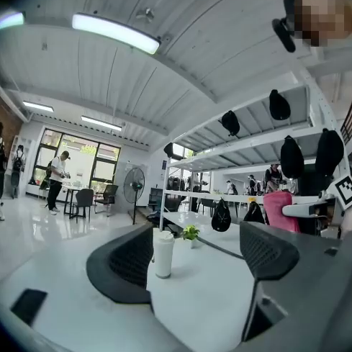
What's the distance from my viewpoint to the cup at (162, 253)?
around 390 millimeters
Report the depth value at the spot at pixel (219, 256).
around 551 millimeters
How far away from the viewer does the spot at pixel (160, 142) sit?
around 3900 millimeters
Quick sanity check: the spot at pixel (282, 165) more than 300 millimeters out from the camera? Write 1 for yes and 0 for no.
1
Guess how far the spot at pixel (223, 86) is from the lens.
around 1498 millimeters
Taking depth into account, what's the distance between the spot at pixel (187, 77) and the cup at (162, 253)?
around 2142 millimeters
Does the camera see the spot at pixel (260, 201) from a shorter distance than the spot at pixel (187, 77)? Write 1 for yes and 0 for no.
1
